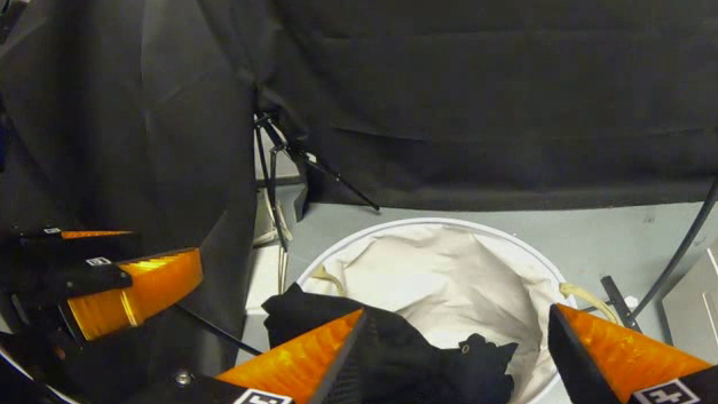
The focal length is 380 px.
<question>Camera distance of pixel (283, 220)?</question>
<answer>134 centimeters</answer>
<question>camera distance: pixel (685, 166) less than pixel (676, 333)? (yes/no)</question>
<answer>no</answer>
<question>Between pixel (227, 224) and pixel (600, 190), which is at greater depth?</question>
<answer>pixel (227, 224)</answer>
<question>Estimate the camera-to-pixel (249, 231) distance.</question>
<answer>134 centimeters</answer>
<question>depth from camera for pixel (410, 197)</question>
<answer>125 centimeters</answer>
